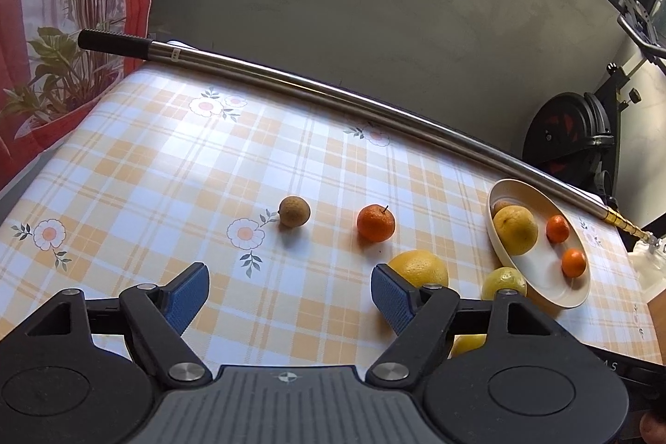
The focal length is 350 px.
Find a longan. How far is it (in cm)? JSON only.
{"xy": [294, 212], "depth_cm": 28.8}
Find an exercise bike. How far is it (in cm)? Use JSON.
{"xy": [573, 134], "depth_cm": 99.1}
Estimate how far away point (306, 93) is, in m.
0.435
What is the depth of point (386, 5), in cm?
118.6
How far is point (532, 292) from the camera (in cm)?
28.0
